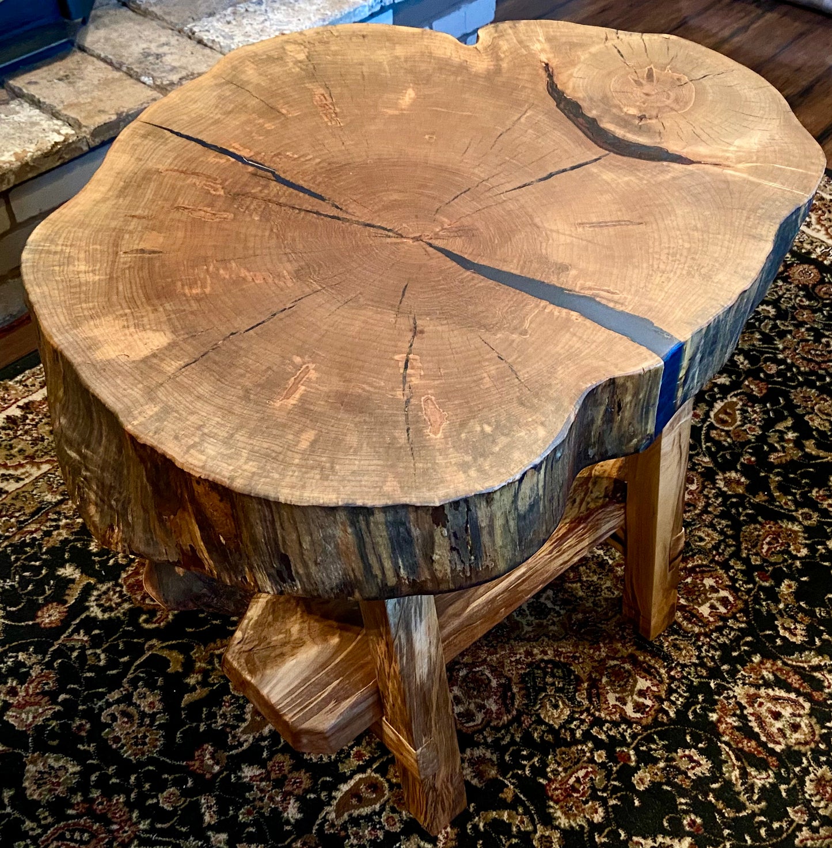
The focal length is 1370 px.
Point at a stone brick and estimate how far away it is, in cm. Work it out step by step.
Pixel: (84, 94)
Edges: (9, 79), (143, 108)
Span in pixels = √((143 - 9)² + (108 - 79)²) = 137 px
Real span ≈ 25.5 cm
Distance = focal length × real span / span in pixels = 1370 × 25.5 / 137 = 255.0 cm
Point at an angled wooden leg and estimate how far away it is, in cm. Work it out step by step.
Pixel: (417, 705)
Edges: (395, 598), (440, 829)
Span in pixels = √((440 - 395)² + (829 - 598)²) = 235 px
Real span ≈ 27.0 cm
Distance = focal length × real span / span in pixels = 1370 × 27.0 / 235 = 157.4 cm
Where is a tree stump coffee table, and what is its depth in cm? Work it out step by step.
Pixel: (409, 341)
Edges: (148, 572), (729, 62)
Span in pixels = √((729 - 148)² + (572 - 62)²) = 773 px
Real span ≈ 84.2 cm
Distance = focal length × real span / span in pixels = 1370 × 84.2 / 773 = 149.2 cm
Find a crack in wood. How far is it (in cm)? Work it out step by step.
Pixel: (574, 303)
Edges: (427, 244), (676, 343)
Span in pixels = √((676 - 427)² + (343 - 244)²) = 268 px
Real span ≈ 28.0 cm
Distance = focal length × real span / span in pixels = 1370 × 28.0 / 268 = 143.1 cm
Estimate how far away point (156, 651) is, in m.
1.902
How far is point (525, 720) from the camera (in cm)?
180.7
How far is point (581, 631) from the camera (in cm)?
191.5
